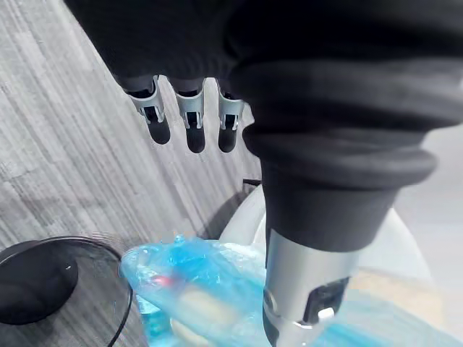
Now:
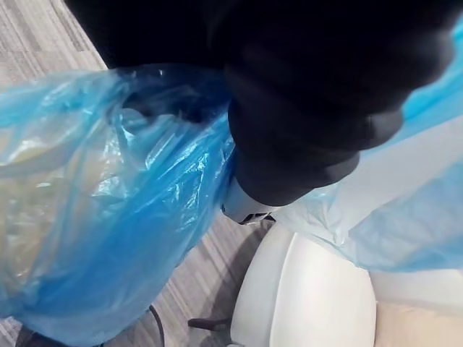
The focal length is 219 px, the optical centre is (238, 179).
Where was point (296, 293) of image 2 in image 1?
hidden
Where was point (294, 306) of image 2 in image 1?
hidden
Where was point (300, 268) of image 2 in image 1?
hidden
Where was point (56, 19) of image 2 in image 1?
out of view
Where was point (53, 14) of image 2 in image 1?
out of view
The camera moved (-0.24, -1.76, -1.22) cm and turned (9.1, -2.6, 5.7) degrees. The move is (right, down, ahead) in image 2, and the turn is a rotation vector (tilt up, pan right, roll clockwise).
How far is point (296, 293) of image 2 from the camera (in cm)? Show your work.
Same point in image 1: hidden, so can't triangulate
Estimated depth ≈ 53.2 cm
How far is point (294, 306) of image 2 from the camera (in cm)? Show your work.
Same point in image 1: hidden, so can't triangulate
Estimated depth ≈ 51.6 cm
